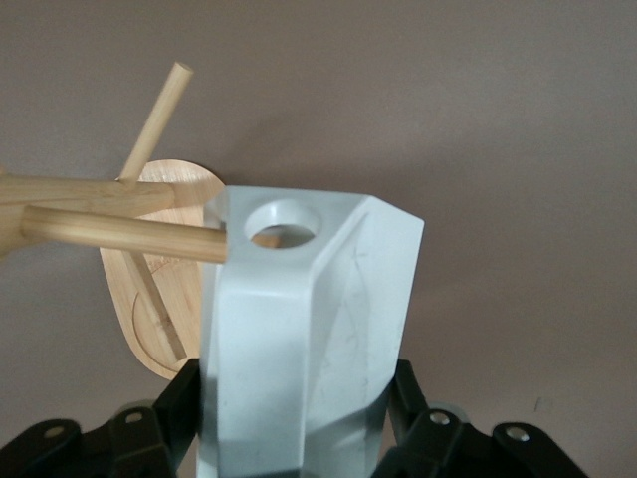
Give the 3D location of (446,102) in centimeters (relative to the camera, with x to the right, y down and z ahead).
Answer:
(13.0, -14.8, 40.2)

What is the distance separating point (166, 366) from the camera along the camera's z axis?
14.82 inches

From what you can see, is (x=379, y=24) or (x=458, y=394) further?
(x=458, y=394)

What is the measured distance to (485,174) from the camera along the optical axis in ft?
1.381

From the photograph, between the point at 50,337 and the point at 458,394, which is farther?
the point at 458,394

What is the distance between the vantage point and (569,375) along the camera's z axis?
18.90 inches

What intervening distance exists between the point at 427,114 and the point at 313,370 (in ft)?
1.165

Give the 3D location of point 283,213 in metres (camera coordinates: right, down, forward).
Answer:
(-0.012, -0.009, 0.122)

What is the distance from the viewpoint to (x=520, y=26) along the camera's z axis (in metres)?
0.406

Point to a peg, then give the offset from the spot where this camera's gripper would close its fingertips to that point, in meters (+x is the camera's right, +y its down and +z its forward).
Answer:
(124, 234), offset (-0.046, -0.065, -0.054)

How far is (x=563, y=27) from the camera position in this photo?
0.415m

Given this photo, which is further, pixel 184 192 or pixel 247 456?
pixel 184 192

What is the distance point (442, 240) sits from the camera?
1.385 feet

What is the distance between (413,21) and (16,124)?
379 millimetres

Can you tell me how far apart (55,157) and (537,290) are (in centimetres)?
52.3

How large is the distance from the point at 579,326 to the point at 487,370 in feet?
0.437

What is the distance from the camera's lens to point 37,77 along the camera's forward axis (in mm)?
329

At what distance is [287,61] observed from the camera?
1.201 feet

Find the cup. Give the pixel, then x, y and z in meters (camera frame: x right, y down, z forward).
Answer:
(304,330), at (-0.004, 0.022, 0.098)
